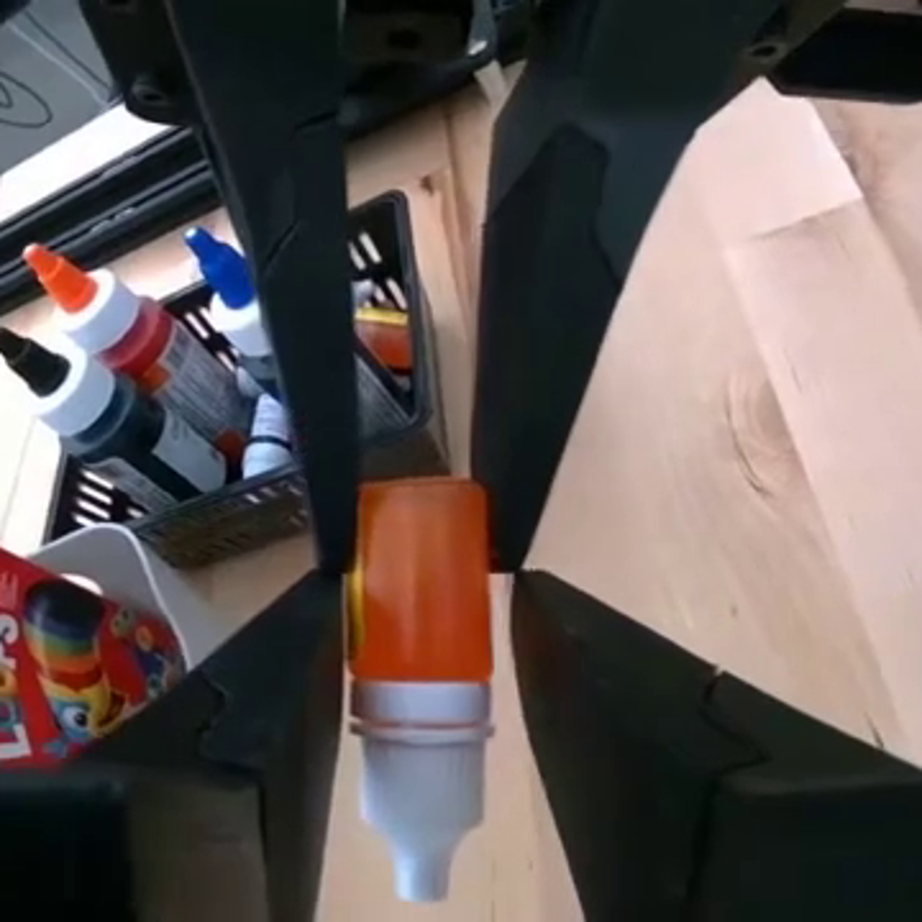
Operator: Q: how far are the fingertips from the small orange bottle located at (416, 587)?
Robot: 1.4 centimeters
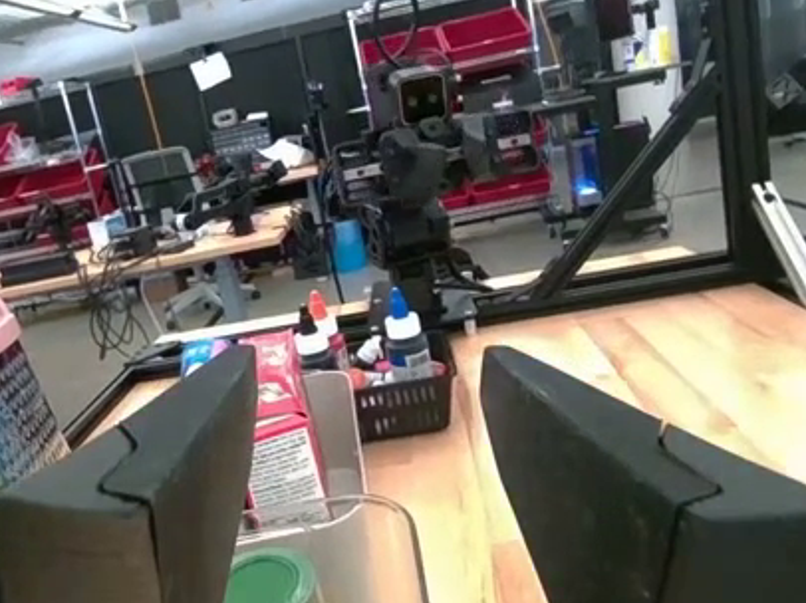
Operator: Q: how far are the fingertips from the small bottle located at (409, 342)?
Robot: 42.1 centimeters
